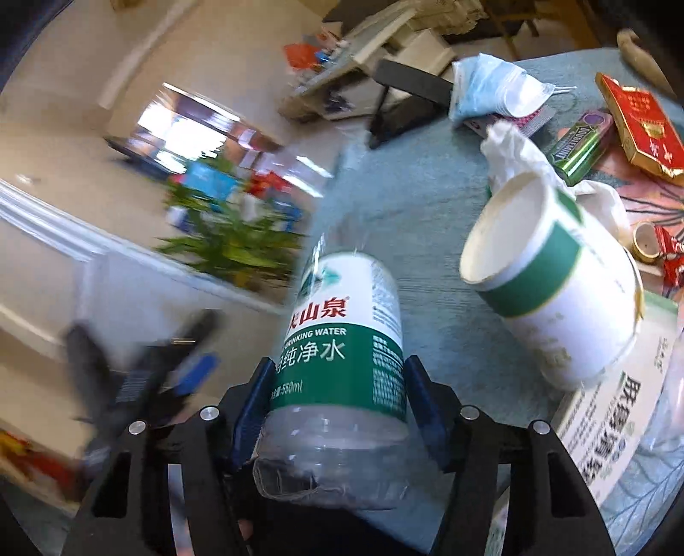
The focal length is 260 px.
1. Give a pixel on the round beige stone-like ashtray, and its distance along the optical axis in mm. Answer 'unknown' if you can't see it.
unknown
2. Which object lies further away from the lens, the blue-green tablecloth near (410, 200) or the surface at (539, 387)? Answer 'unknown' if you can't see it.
The blue-green tablecloth near (410, 200).
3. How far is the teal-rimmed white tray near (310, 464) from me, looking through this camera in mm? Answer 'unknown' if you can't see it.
unknown
